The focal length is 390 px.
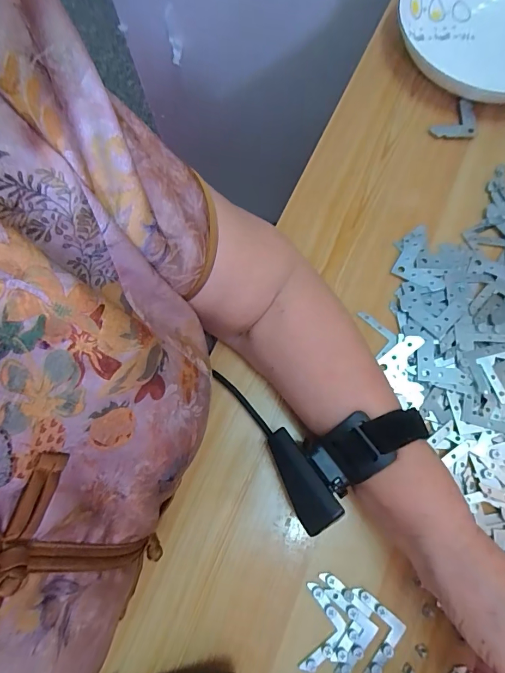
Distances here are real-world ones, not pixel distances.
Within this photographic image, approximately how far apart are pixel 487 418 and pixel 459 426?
0.023m

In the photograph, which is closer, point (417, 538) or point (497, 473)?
point (417, 538)

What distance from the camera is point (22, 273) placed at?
0.130m

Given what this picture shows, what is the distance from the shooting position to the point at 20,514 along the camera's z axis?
0.151m

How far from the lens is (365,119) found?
0.454m

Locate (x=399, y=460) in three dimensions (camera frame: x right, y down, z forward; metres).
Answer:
(0.087, 0.074, 0.231)

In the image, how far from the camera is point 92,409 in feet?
0.540

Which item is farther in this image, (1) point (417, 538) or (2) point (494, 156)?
(2) point (494, 156)

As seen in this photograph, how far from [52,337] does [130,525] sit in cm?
11.4

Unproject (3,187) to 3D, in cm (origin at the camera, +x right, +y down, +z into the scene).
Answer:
(-8.4, -5.0, 13.1)

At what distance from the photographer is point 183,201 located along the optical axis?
0.201 meters

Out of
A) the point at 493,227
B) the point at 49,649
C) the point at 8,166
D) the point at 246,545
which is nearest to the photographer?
the point at 8,166

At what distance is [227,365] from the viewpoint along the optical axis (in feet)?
1.075

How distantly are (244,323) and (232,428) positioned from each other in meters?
0.091

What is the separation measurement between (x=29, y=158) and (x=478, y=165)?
421 millimetres

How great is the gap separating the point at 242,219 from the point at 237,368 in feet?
0.413

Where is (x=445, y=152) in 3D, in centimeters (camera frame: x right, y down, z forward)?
(19.8, -18.9, 40.5)

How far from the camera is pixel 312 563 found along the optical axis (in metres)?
0.285

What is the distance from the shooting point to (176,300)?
21.3 cm

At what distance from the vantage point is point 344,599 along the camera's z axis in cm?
27.5

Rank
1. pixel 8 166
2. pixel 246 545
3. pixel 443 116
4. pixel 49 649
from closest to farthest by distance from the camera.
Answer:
pixel 8 166
pixel 49 649
pixel 246 545
pixel 443 116

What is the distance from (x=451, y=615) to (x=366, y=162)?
391 millimetres

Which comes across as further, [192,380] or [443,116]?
[443,116]
